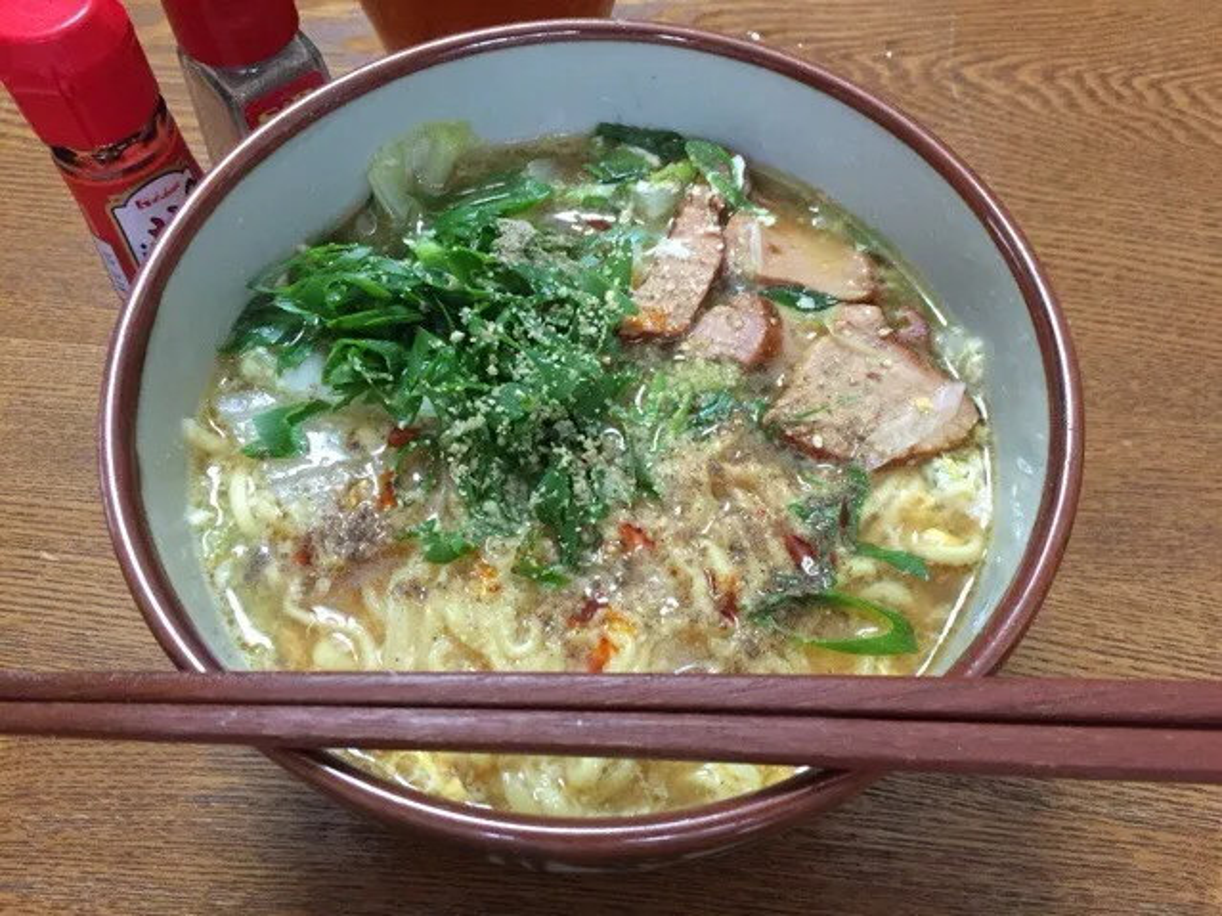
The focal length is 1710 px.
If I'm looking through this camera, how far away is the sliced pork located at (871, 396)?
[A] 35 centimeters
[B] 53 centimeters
A
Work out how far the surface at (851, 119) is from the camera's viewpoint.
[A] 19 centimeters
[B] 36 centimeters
B
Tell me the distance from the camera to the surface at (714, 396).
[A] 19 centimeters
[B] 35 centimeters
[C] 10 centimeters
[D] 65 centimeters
B
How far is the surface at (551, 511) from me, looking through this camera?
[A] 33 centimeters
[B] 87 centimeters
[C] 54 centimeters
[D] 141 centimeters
A
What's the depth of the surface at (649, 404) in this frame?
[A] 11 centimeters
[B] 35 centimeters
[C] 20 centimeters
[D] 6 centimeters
B
